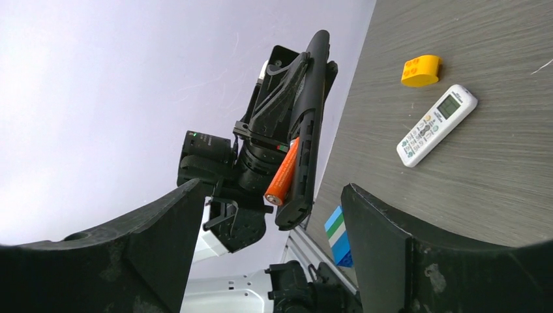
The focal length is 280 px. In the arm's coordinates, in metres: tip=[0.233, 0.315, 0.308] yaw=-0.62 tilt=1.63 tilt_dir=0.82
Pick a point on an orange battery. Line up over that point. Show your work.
Orange battery: at (277, 190)
Spot straight below the gripper: (274, 190)
Gap right in the image ≈ 0.003 m
Gap up in the image ≈ -0.002 m
Image right, in the arm's axes = (cos(yaw), sin(yaw)) = (cos(-0.62), sin(-0.62)) = (0.814, -0.581)
Image up, in the arm's axes = (-sin(yaw), cos(yaw)) = (0.581, 0.814)
Move = gap right × image right + gap up × image up = 0.003 × (0.814, -0.581) + (-0.002) × (0.581, 0.814) = (0.001, -0.003) m
Goal = tip + move = (0.233, 0.315) + (0.001, -0.003) = (0.234, 0.312) m
Distance to move = √(0.001² + (-0.003)²) = 0.003 m
Lined up before the move (within 0.02 m)? 0.003 < 0.02, so yes
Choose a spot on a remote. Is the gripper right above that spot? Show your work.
Remote: at (454, 105)
Spot straight below the gripper: (274, 190)
Gap right in the image ≈ 0.013 m
Gap up in the image ≈ 0.229 m
Image right, in the arm's axes = (cos(yaw), sin(yaw)) = (cos(-0.62), sin(-0.62)) = (0.814, -0.581)
Image up, in the arm's axes = (-sin(yaw), cos(yaw)) = (0.581, 0.814)
Move = gap right × image right + gap up × image up = 0.013 × (0.814, -0.581) + 0.229 × (0.581, 0.814) = (0.144, 0.179) m
Goal = tip + move = (0.233, 0.315) + (0.144, 0.179) = (0.377, 0.494) m
Distance to move = √(0.144² + 0.179²) = 0.230 m
Lined up (within 0.02 m)? 0.230 ≥ 0.02, so no
